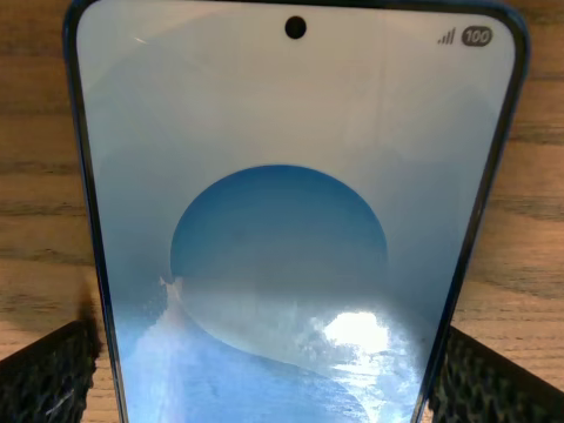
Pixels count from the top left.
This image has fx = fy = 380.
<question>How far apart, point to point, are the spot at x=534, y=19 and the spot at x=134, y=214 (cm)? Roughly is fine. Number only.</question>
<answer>8</answer>
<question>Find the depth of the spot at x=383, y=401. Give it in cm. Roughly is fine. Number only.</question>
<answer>9</answer>
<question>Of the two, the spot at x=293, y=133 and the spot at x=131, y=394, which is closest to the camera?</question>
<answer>spot at x=293, y=133</answer>
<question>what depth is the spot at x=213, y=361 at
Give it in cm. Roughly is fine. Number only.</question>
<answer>9</answer>
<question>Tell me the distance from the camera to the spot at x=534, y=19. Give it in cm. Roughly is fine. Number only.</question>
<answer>7</answer>
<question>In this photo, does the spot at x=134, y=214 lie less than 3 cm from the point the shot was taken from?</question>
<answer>No.</answer>
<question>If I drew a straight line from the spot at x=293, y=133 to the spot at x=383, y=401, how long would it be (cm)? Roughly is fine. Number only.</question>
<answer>7</answer>
